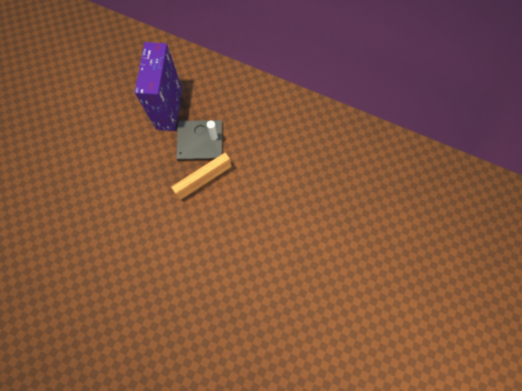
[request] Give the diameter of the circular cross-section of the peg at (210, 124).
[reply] ~14 mm
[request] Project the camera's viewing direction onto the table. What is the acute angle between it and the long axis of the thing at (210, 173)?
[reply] ~52°
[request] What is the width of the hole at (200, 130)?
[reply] ~24 mm
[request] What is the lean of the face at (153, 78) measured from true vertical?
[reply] ~90°
